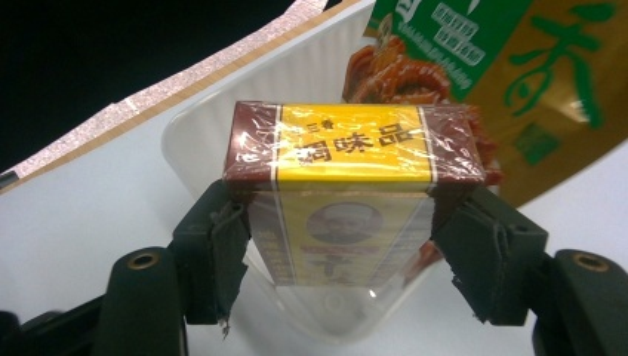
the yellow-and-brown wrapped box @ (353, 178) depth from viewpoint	6.7 cm.
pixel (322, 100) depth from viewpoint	24.8 cm.
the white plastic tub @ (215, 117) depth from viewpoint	19.5 cm.
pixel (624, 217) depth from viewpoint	22.6 cm.
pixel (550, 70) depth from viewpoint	12.1 cm.
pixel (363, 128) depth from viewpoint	7.3 cm.
